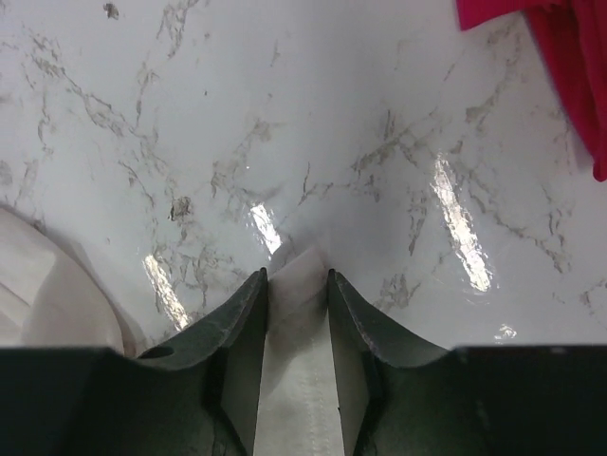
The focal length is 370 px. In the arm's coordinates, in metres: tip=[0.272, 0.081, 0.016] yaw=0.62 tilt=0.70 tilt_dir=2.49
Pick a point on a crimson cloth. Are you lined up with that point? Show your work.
Crimson cloth: pixel (569, 57)
Going straight down, the gripper lands at: (300, 275)
Gap right in the picture: about 0.087 m
Gap up in the picture: about 0.078 m
Picture right, in the arm's axes = (cos(yaw), sin(yaw)) = (cos(0.62), sin(0.62)) = (0.814, 0.581)
Picture up, in the arm's axes = (-sin(yaw), cos(yaw)) = (-0.581, 0.814)
Move = gap right * picture right + gap up * picture up = 0.087 * (0.814, 0.581) + 0.078 * (-0.581, 0.814) = (0.025, 0.114) m
New position = tip + move = (0.272, 0.081) + (0.025, 0.114) = (0.297, 0.195) m
Length of the move = sqrt(0.025^2 + 0.114^2) = 0.117 m
Lined up (within 0.02 m)? 0.117 >= 0.02, so no
